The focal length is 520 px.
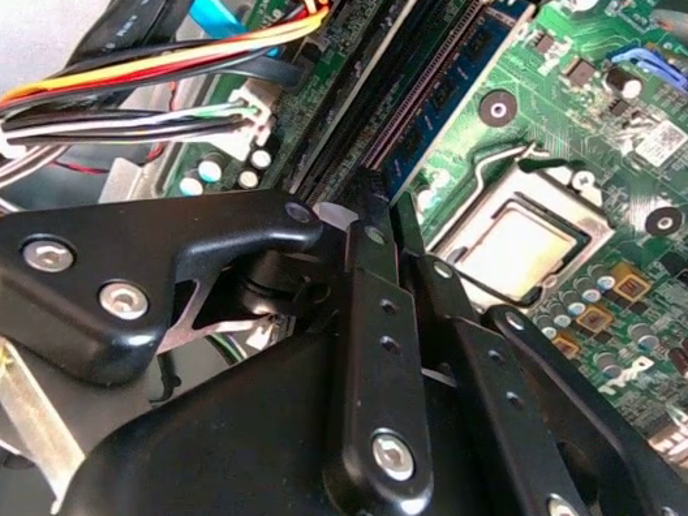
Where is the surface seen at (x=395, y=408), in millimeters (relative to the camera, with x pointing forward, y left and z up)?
(74, -7, -21)

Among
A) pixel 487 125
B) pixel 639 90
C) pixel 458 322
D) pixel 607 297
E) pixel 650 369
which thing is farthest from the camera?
pixel 650 369

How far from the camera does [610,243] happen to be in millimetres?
186

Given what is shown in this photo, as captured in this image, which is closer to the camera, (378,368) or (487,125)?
(378,368)

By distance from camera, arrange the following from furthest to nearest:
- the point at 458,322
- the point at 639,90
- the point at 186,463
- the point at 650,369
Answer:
the point at 650,369 → the point at 639,90 → the point at 458,322 → the point at 186,463

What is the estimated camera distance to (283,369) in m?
0.081

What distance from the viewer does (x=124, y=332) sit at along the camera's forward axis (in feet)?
0.231

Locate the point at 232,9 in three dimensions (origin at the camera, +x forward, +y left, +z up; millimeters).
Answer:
(156, 35, 77)

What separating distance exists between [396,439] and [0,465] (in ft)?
0.580

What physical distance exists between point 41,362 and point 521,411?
7.3 centimetres

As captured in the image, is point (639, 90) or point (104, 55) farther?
point (639, 90)

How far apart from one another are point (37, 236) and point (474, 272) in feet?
0.488

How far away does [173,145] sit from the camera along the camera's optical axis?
183 mm

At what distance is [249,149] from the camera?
163 millimetres

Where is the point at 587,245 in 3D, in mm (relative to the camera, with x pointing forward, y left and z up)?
(182, -86, 4)

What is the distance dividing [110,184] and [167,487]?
15.9 cm

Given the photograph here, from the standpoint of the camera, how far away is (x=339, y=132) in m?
0.159

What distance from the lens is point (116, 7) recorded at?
10.1cm

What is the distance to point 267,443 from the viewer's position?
6.8cm

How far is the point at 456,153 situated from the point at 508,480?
12.0 cm

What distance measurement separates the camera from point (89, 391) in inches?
2.81

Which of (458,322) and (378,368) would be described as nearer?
(378,368)

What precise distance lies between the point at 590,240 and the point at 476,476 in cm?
13.0
